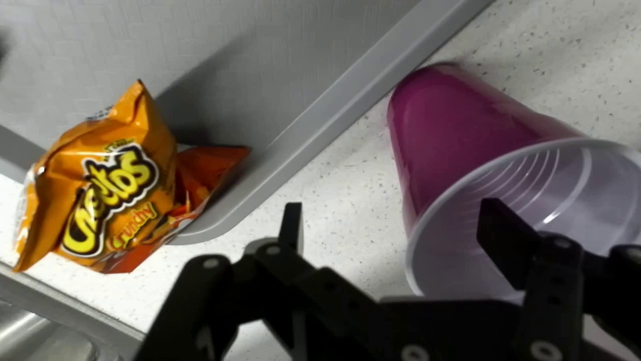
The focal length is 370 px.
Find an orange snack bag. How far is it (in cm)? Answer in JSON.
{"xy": [109, 195], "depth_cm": 16.5}
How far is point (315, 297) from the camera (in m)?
0.090
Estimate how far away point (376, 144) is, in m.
0.230
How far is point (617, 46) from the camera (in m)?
0.204
